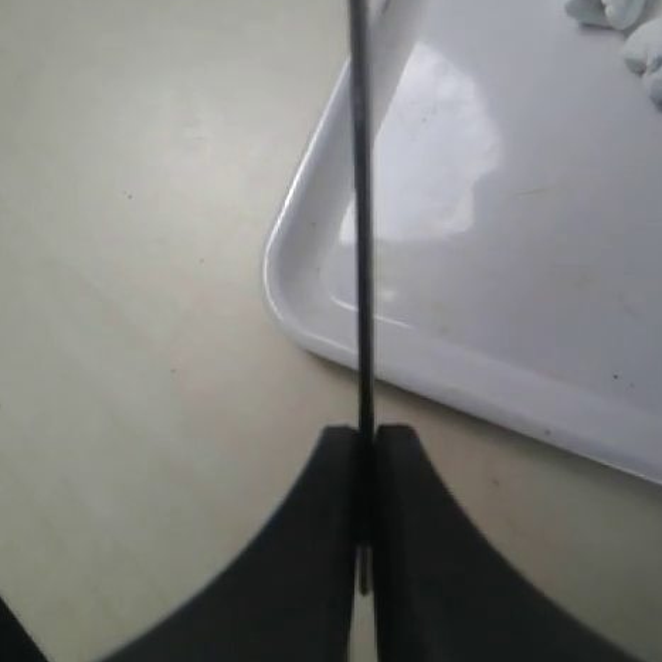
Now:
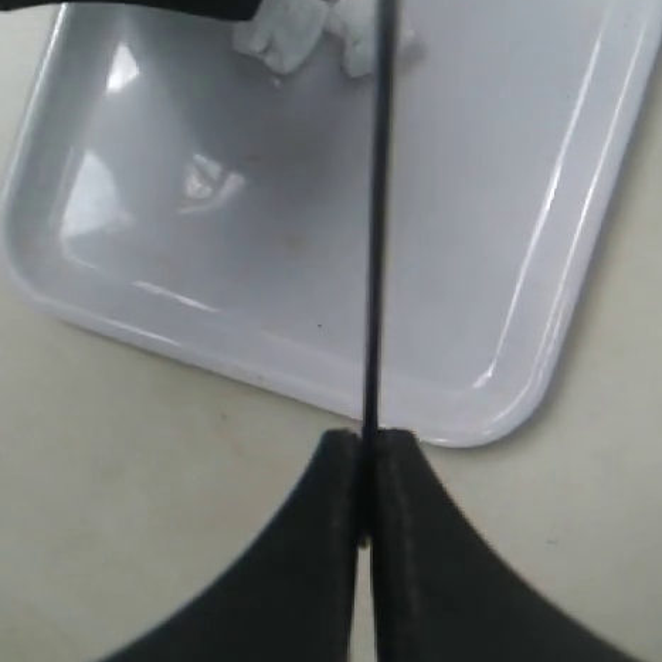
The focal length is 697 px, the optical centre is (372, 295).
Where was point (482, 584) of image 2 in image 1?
on the gripper
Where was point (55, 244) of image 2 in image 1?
[319, 283]
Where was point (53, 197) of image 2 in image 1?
[322, 233]
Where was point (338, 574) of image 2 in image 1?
on the gripper
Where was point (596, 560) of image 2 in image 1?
out of view
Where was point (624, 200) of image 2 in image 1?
out of view
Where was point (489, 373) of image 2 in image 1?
out of view
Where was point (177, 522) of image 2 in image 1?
hidden
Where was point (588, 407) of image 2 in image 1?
out of view
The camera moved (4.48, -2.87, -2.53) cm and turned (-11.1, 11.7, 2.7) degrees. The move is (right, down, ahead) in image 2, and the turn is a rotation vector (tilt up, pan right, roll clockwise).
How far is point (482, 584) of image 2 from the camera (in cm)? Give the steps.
Same point in image 1: it moves with the camera, so can't triangulate
Depth ≈ 7.3 cm
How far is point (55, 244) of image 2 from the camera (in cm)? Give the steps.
Same point in image 1: (319, 283)
Lens distortion: small
Corrected for the turn = (319, 283) rotated by (11.1, -11.7, -2.7) degrees = (164, 148)
Shift in x = 164 − 55 = 109 px
Pixels from centre = 164 − 372 = -208 px
Depth = (focal length × move right − pixels from centre × move ahead) ÷ shift = (697 × 4.48 − (-208) × (-2.53)) ÷ 109 = (3122.56 − 526.24) ÷ 109 = 2596.32 ÷ 109 = 23.8 cm
